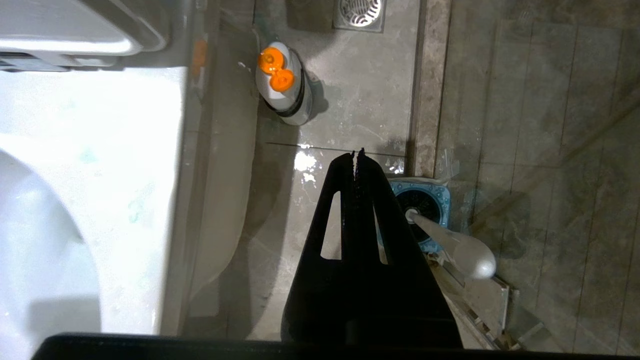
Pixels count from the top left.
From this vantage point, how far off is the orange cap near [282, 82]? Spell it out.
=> fifteen inches
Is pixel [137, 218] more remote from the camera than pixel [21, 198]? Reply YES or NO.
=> NO
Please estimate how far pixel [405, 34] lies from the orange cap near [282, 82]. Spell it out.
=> fourteen inches
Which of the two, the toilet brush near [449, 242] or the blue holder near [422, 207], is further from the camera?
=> the blue holder
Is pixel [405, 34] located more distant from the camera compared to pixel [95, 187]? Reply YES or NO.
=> YES
